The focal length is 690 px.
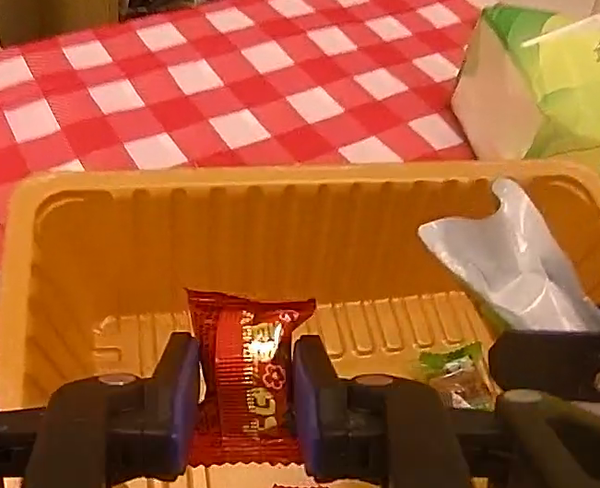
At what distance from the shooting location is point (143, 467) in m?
0.096

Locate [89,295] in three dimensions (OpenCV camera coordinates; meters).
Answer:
(-0.090, 0.023, 0.286)

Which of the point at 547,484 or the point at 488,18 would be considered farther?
the point at 488,18

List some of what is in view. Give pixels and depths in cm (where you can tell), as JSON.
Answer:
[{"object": "green tissue pack", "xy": [591, 97], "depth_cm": 35.0}, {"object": "pouch", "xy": [522, 263], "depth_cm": 19.2}, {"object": "orange plastic tray", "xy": [176, 235], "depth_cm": 28.5}, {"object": "red snack packet", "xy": [254, 369], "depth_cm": 14.3}, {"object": "small green candy", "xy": [452, 374]}]

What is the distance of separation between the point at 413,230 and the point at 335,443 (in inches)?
8.68

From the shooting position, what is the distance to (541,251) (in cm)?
19.3

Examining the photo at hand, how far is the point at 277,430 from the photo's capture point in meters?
0.142

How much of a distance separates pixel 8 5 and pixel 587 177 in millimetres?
1161

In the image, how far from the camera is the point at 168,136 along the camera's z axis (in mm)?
385

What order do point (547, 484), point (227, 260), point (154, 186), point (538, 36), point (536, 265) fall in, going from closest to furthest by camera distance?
point (547, 484)
point (536, 265)
point (154, 186)
point (227, 260)
point (538, 36)

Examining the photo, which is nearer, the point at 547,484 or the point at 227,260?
the point at 547,484

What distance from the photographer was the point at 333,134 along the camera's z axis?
1.340 feet

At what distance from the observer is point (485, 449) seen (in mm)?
95

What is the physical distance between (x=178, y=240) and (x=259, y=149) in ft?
0.395

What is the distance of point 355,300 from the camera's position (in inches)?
12.93

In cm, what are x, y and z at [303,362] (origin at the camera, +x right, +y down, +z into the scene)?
(0.1, 2.2, 12.8)

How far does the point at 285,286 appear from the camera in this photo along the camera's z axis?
315mm

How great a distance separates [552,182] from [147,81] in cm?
25.1
